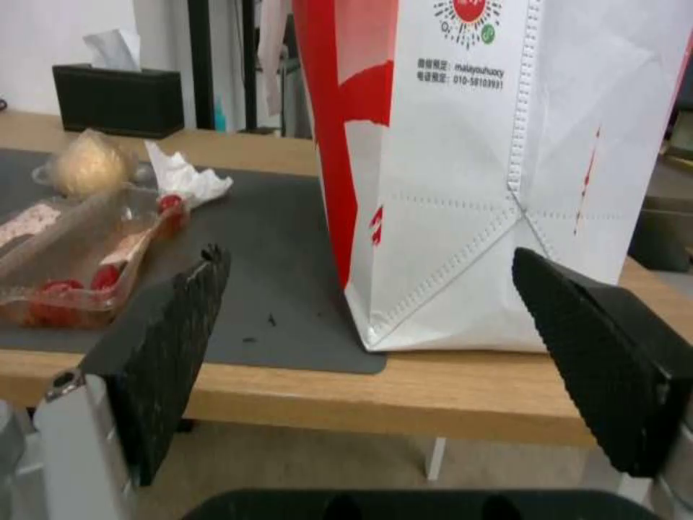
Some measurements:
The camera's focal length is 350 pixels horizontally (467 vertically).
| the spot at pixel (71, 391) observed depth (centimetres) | 6.8 |
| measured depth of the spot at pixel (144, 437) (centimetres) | 7.6 |
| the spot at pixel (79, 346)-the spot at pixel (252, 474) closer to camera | spot at pixel (79, 346) |
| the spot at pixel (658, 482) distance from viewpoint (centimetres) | 7.7 |
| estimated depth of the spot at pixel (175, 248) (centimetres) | 39.5 |
